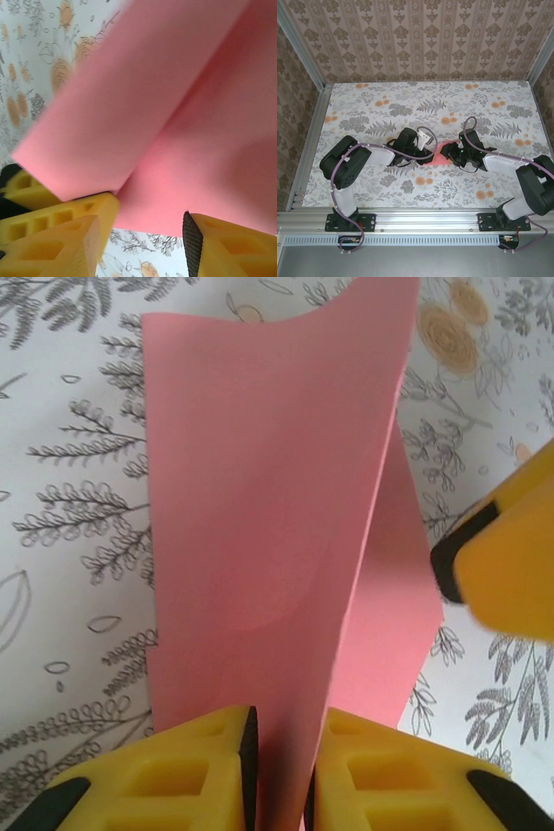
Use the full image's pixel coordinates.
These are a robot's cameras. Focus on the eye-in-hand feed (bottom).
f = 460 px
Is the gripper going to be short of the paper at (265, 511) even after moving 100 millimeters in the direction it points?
No.

